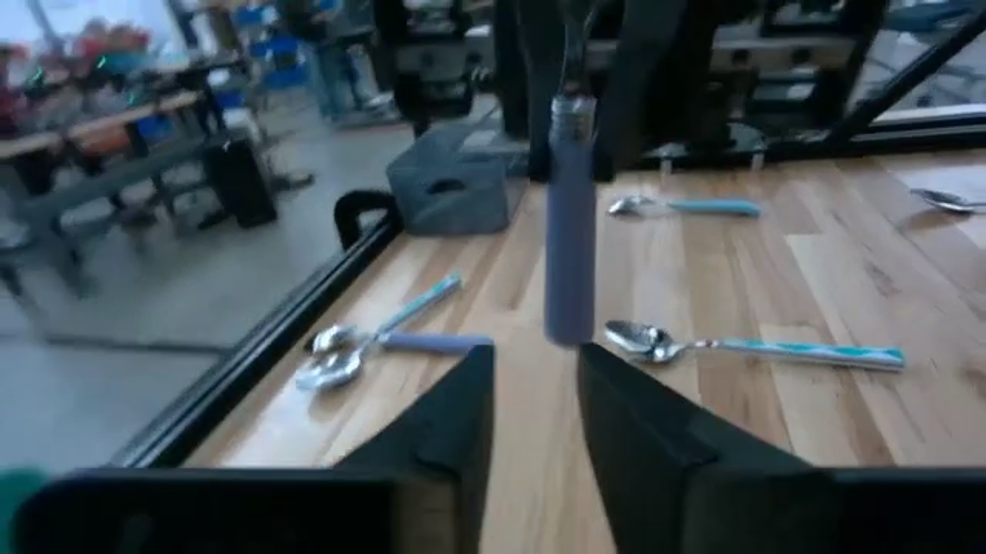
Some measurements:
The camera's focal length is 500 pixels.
Side of the blue-and-white striped handle seen at column 860, row 356 with respect to the end effector: left or right? Answer: right
Is the blue-and-white striped handle seen at column 860, row 356 still farther away than 0.09 m along the line the tool tip is pointing? (Y/N) Answer: Y
Along the viewing direction, how far away is the spoon seen at column 644, row 340, in metres? Answer: 0.338 m
I need to center on the spoon seen at column 644, row 340. Shift left or right? Answer: right
